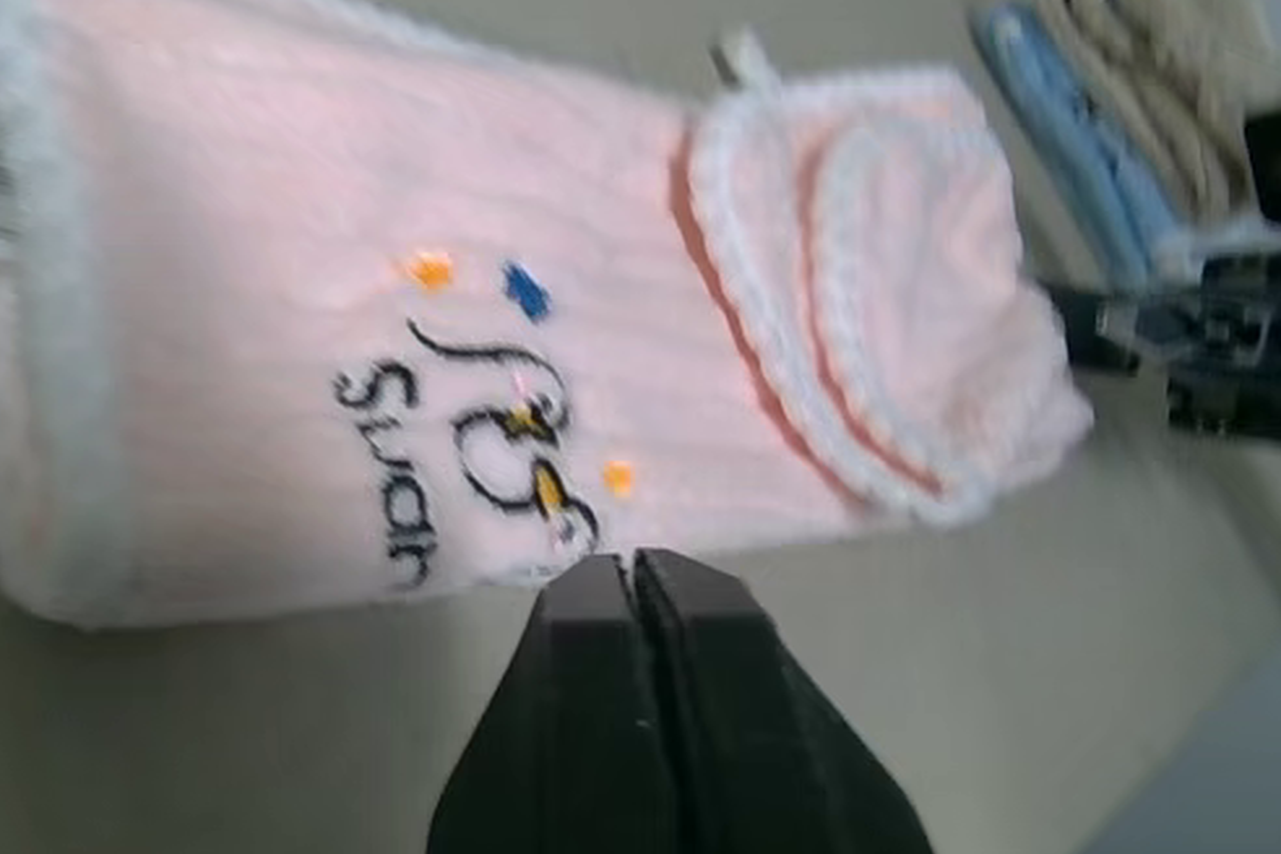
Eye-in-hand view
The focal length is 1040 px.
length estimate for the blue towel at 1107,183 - 15 cm
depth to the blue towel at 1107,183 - 47 cm
